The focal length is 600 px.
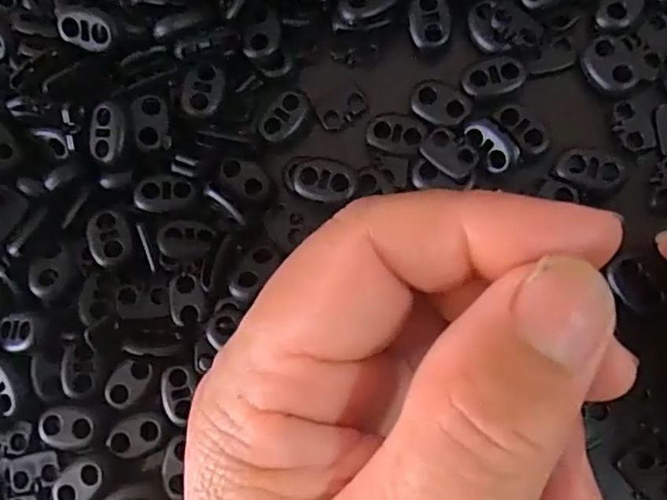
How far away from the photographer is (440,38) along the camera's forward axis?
203 mm

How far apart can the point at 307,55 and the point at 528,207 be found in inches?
5.34

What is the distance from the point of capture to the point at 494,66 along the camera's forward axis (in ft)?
0.645

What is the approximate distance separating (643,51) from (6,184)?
0.701 feet

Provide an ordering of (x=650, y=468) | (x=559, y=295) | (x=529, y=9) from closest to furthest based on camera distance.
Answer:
(x=559, y=295)
(x=650, y=468)
(x=529, y=9)

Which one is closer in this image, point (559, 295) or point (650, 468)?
point (559, 295)

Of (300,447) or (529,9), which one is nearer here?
(300,447)

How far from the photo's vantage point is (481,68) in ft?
0.646

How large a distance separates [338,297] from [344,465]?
2.7 centimetres

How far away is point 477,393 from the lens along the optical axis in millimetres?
84

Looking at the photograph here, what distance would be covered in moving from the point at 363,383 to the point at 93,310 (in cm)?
12.7

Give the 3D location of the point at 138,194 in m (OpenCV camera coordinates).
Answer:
(-0.064, -0.018, 0.196)

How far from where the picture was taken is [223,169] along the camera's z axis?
0.659ft

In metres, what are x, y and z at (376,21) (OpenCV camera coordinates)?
(0.015, -0.078, 0.204)

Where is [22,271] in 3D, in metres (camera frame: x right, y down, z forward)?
(-0.101, 0.007, 0.194)

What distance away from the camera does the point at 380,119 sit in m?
0.199

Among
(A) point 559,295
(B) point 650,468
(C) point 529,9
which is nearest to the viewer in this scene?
(A) point 559,295

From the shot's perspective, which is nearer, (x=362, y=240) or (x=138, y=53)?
(x=362, y=240)

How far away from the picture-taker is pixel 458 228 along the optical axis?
3.77 inches

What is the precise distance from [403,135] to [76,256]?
116 millimetres

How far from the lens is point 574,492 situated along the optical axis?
106 millimetres

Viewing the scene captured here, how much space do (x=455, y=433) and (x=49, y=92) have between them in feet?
0.574

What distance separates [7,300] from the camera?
195mm
